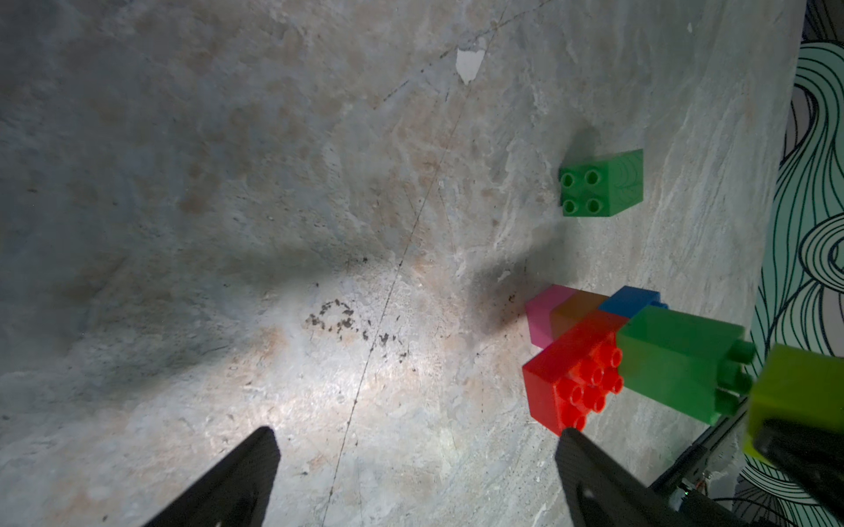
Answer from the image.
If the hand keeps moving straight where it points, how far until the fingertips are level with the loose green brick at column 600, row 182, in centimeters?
I'd say 12.1 centimeters.
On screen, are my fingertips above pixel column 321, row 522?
Yes.
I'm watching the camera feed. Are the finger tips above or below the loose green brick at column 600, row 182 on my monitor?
In the image, the finger tips are below the loose green brick at column 600, row 182.
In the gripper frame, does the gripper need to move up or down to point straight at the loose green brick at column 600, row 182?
Go up.
